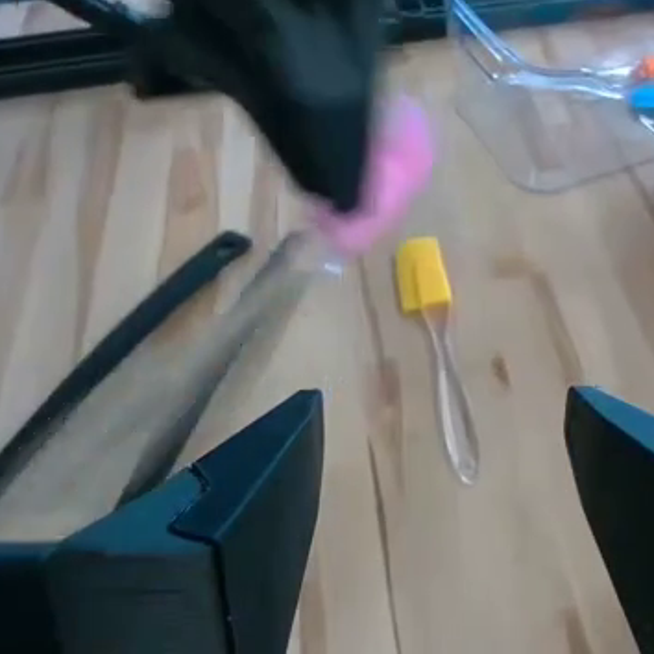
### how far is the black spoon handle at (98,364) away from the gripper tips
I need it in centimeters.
Approximately 30.6 centimetres.

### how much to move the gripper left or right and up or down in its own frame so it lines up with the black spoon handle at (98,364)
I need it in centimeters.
Left by 18.7 centimetres, then down by 9.5 centimetres.

